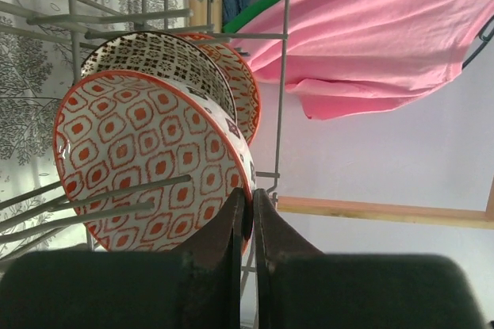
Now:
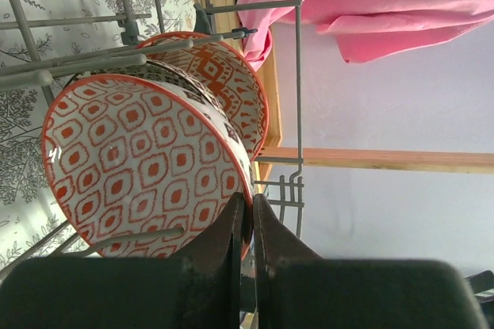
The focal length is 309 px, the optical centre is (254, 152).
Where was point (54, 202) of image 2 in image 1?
[44, 175]
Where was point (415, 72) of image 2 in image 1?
[367, 134]
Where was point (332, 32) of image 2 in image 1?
[298, 92]
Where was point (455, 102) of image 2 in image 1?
[400, 163]
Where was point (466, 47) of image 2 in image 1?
[406, 117]
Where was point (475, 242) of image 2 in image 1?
hidden
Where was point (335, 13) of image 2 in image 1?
[301, 75]
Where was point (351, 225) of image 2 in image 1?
hidden
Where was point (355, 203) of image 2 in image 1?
hidden
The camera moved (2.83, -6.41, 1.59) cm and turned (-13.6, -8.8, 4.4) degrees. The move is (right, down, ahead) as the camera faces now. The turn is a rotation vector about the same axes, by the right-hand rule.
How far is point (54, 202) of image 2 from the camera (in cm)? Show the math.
In image 1: (44, 175)
Lens distortion: small
Corrected for the turn = (44, 175) rotated by (13.6, 8.8, -4.4) degrees = (106, 115)
Parallax in y = 115 - 202 = -87 px
Pixels from centre = 115 - 152 = -37 px
Depth = (focal length * move down - pixels from centre * move ahead) / parallax = (309 * (-6.41) - (-37) * 1.59) / (-87) = (-1980.69 - (-58.83)) / (-87) = -1921.86 / (-87) = 22.1 cm
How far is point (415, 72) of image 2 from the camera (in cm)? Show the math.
In image 1: (367, 134)
Lens distortion: small
Corrected for the turn = (367, 134) rotated by (13.6, 8.8, -4.4) degrees = (427, 42)
Parallax in y = 42 - 72 = -30 px
Pixels from centre = 42 - 152 = -110 px
Depth = (focal length * move down - pixels from centre * move ahead) / parallax = (309 * (-6.41) - (-110) * 1.59) / (-30) = (-1980.69 - (-174.9)) / (-30) = -1805.79 / (-30) = 60.2 cm
